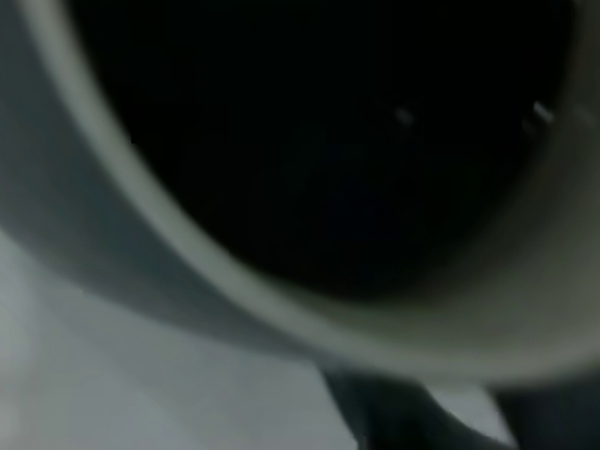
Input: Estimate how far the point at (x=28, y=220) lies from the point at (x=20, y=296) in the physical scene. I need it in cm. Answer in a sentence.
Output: The actual distance between the point at (x=20, y=296) and the point at (x=28, y=220) is close to 1.5 centimeters.
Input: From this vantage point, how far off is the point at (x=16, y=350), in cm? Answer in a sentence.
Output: From where the picture was taken, the point at (x=16, y=350) is about 16.3 centimeters away.
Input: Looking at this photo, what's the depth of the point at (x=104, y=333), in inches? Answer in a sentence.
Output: The distance from the camera to the point at (x=104, y=333) is 6.7 inches.
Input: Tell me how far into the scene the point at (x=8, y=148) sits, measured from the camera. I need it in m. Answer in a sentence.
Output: Along the camera's viewing axis, the point at (x=8, y=148) is 0.150 meters out.
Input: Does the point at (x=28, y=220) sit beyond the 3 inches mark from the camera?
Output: Yes.
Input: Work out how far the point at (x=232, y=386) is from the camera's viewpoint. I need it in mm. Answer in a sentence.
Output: The distance between the lens and the point at (x=232, y=386) is 183 millimeters.
